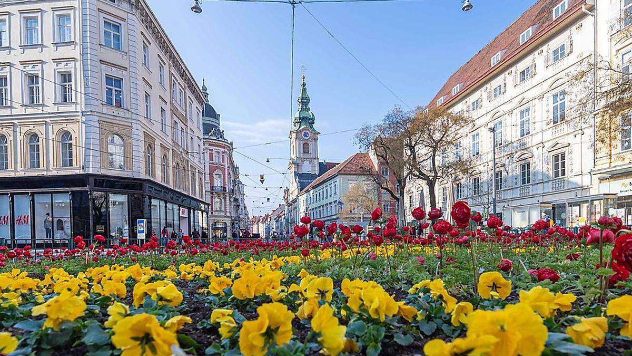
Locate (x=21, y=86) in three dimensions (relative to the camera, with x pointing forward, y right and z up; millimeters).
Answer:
(18281, -15631, 4870)

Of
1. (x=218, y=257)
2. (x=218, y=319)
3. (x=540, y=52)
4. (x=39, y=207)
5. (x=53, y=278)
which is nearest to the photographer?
(x=218, y=319)

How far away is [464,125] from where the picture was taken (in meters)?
22.6

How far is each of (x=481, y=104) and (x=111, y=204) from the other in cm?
2776

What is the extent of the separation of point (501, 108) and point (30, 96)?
3023cm

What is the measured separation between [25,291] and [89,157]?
18315 millimetres

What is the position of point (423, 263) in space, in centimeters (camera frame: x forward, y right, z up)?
(366, 115, -91)

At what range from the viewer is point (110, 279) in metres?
2.55

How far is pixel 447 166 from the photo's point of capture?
22.9 m

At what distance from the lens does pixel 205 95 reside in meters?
61.3

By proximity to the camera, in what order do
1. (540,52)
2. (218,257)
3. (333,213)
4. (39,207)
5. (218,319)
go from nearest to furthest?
(218,319), (218,257), (39,207), (540,52), (333,213)

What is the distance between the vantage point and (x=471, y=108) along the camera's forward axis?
3020 centimetres

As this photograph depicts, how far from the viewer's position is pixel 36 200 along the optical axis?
18.0 meters

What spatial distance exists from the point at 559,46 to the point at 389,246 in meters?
21.8

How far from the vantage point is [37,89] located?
1836 cm

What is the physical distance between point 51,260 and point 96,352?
6345 millimetres

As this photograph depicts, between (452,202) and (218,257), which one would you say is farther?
(452,202)

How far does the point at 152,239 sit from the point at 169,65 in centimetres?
2435

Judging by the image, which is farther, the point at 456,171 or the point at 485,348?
the point at 456,171

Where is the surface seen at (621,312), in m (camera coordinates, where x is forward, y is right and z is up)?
(1.14, 1.01, -0.45)

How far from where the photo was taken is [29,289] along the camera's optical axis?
2455 millimetres

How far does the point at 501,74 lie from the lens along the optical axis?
25984mm

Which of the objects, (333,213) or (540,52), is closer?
(540,52)
